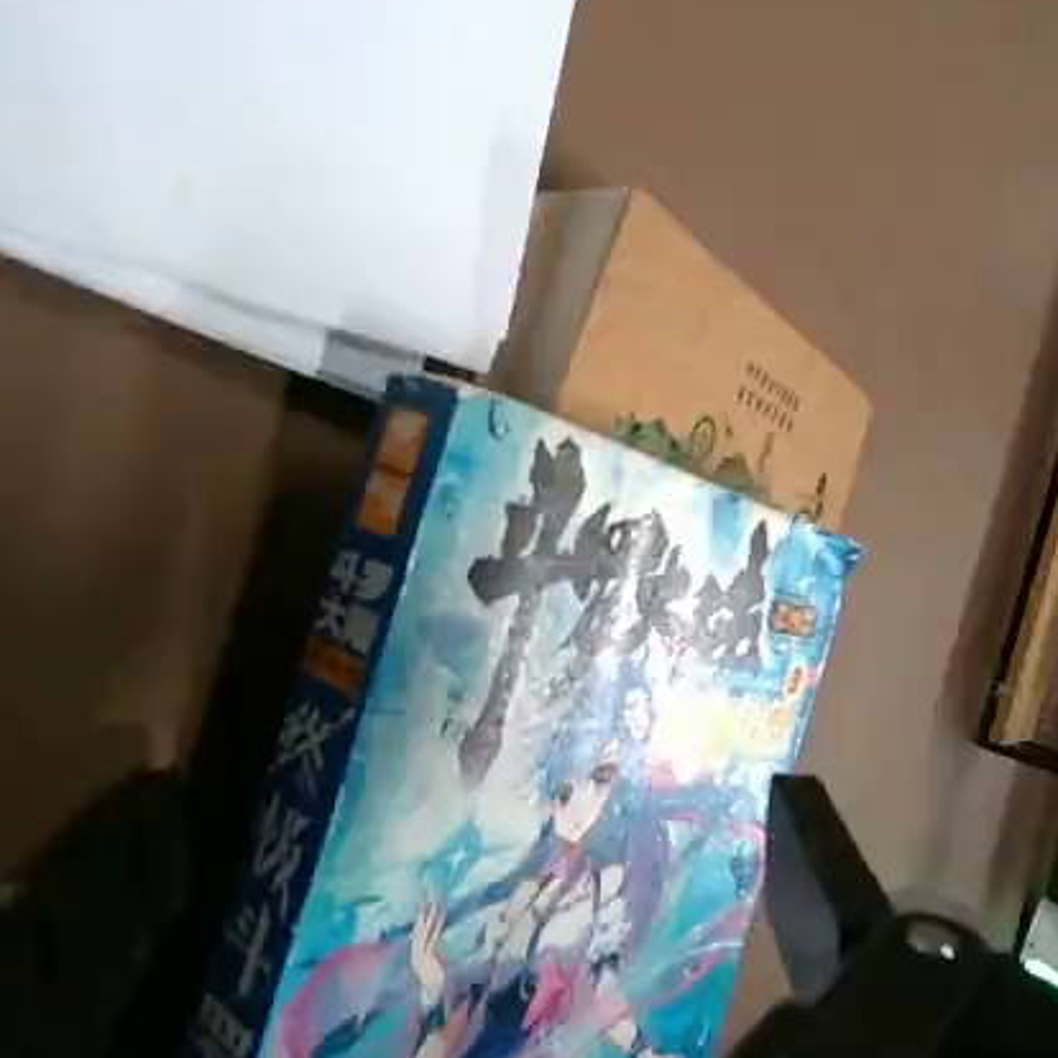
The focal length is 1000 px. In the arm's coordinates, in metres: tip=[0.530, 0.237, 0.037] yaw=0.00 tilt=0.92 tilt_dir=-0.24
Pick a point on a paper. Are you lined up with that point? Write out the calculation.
Paper: at (146, 70)
Going straight down, the gripper lands at: (481, 788)
Error right in the picture ≈ -0.025 m
Error up in the picture ≈ 0.106 m
Picture right, in the arm's axes = (cos(yaw), sin(yaw)) = (cos(0.00), sin(0.00)) = (1.000, 0.000)
Picture up, in the arm's axes = (-sin(yaw), cos(yaw)) = (0.000, 1.000)
Move = error right × picture right + error up × picture up = -0.025 × (1.000, 0.000) + 0.106 × (0.000, 1.000) = (-0.025, 0.106) m
New position = tip + move = (0.530, 0.237) + (-0.025, 0.106) = (0.505, 0.343) m
Length of the move = √((-0.025)² + 0.106²) = 0.109 m
Lined up (within 0.02 m)? 0.109 ≥ 0.02, so no
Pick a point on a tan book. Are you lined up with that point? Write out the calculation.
Tan book: at (706, 364)
Going straight down, the gripper lands at: (481, 788)
Error right in the picture ≈ 0.093 m
Error up in the picture ≈ 0.050 m
Picture right, in the arm's axes = (cos(yaw), sin(yaw)) = (cos(0.00), sin(0.00)) = (1.000, 0.000)
Picture up, in the arm's axes = (-sin(yaw), cos(yaw)) = (0.000, 1.000)
Move = error right × picture right + error up × picture up = 0.093 × (1.000, 0.000) + 0.050 × (0.000, 1.000) = (0.093, 0.050) m
New position = tip + move = (0.530, 0.237) + (0.093, 0.050) = (0.623, 0.287) m
Length of the move = √(0.093² + 0.050²) = 0.106 m
Lined up (within 0.02 m)? 0.106 ≥ 0.02, so no
